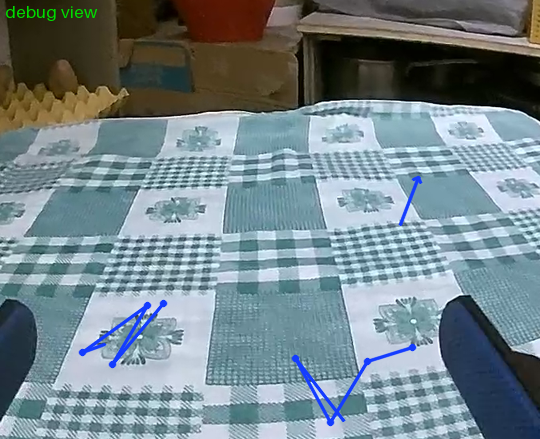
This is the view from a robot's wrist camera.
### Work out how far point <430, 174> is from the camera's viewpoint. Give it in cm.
46.0 cm

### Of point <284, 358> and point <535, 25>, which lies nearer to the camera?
point <284, 358>

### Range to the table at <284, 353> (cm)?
26.2 cm

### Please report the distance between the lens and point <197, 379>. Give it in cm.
24.4 cm

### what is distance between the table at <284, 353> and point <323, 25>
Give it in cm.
77.2 cm

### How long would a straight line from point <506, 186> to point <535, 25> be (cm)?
59.8 cm

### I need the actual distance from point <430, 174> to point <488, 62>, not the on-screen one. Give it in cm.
77.7 cm

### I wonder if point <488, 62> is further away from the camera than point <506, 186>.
yep

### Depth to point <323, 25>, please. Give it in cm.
88.9 cm

